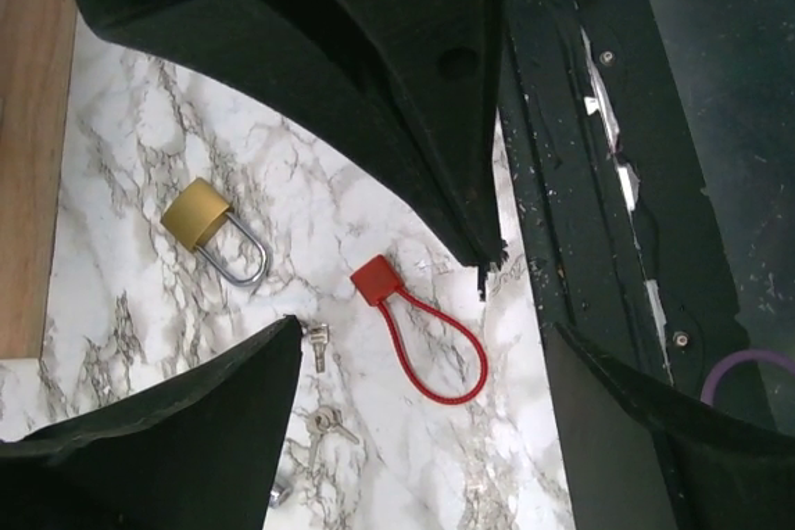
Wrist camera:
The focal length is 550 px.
(1) To slip past the brass padlock without contact, should the gripper travel along the right or left part of the frame?
Solution: right
(2) If the key @ x=319, y=335 were moved to the other side of the brass padlock, which way would it travel in the picture, right or left?
Solution: left
(3) If the key @ x=319, y=335 is the target, is a leftward correction in the camera view the wrong move?
Solution: no
